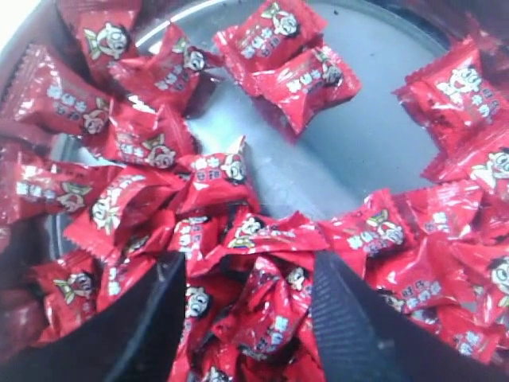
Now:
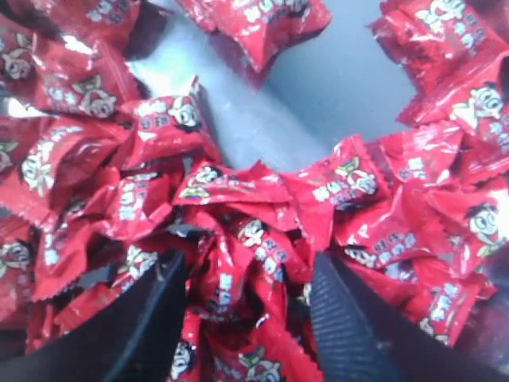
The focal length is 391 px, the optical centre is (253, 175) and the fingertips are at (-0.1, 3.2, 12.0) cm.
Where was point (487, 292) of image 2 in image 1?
[507, 342]
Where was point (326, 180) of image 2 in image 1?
[359, 229]
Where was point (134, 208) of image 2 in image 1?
[191, 249]
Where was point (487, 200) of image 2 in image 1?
[506, 254]
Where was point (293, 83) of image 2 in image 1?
[326, 141]
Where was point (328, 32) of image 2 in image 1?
[358, 98]
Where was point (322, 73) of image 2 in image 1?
[353, 133]
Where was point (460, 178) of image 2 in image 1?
[481, 232]
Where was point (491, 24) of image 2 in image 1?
[505, 95]
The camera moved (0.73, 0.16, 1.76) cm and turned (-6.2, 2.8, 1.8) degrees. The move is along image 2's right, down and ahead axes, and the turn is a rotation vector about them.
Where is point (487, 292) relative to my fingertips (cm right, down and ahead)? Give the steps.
In image 1: (507, 342)
Lens distortion: small, but there's too little parallax to triangulate reliably
Estimated depth ≈ 13.3 cm
Right of the camera ≈ 7.8 cm
Down from the camera ≈ 3.9 cm
From the fingertips = (right, down, depth) - fingertips = (7.8, 3.9, 13.3) - (-0.1, 3.2, 12.0) = (7.9, 0.7, 1.3) cm
Would closing now pinch that exact spot? no
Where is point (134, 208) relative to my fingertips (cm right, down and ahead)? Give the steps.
In image 1: (191, 249)
Lens distortion: small
Without the rotation = (191, 249) rotated by (6.2, -2.8, -1.8) degrees = (174, 209)
Disparity in x = 174 - 134 = 40 px
Pixels from centre = 174 - 253 = -79 px
Depth = (focal length × move right - pixels from centre × move ahead) / disparity = (391 × 0.73 - (-79) × 1.76) / 40 = (285.43 - (-139.04)) / 40 = 424.47 / 40 = 10.6 cm
Right of the camera = (x - centre x) × depth / focal length = (134 - 253) × 10.6 / 391 = -3.2 cm
Down from the camera = (y - centre y) × depth / focal length = (208 - 175) × 10.6 / 391 = 0.9 cm
From the fingertips = (right, down, depth) - fingertips = (-3.2, 0.9, 10.6) - (-0.1, 3.2, 12.0) = (-3.1, -2.3, -1.4) cm
Would closing now pinch that exact spot? no
